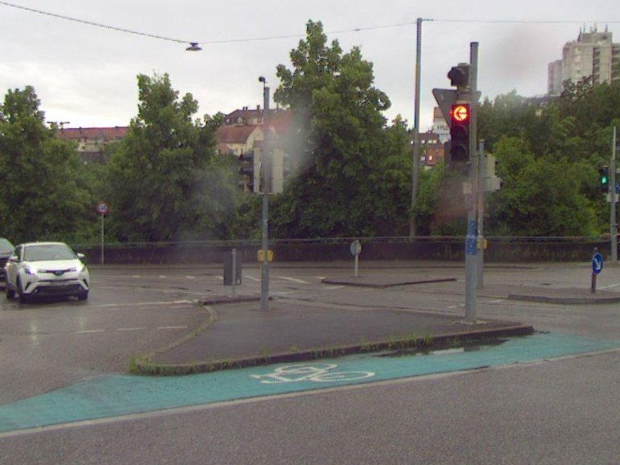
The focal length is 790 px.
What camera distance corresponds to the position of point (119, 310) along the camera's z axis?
49.5 ft

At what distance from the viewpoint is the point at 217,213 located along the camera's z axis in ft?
129

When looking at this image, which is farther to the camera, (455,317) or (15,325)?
(15,325)

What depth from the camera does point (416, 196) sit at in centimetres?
3220

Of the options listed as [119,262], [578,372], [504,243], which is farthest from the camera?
[119,262]

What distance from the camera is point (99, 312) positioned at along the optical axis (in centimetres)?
1482

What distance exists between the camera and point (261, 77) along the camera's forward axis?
52.7ft

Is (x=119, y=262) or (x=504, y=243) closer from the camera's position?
(x=504, y=243)

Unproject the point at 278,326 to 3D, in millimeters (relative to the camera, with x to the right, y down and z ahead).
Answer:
(-462, 1249, 10949)

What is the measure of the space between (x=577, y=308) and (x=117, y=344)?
26.0 ft

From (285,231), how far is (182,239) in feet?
16.4

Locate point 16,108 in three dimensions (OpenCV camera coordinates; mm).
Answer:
(-16739, -6779, 43267)

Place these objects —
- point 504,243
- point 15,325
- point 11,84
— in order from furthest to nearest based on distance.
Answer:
point 11,84
point 504,243
point 15,325

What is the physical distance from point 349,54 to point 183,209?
424 inches

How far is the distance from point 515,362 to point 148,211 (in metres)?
32.7

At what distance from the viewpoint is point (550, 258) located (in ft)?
89.6

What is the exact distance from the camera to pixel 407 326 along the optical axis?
10315 mm

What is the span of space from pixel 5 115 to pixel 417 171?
24.3m

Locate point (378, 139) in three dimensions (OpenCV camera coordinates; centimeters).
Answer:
(279, -381, 3400)

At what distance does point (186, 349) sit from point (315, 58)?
90.8 feet

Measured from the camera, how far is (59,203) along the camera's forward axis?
42782 mm

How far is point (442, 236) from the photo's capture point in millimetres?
30994
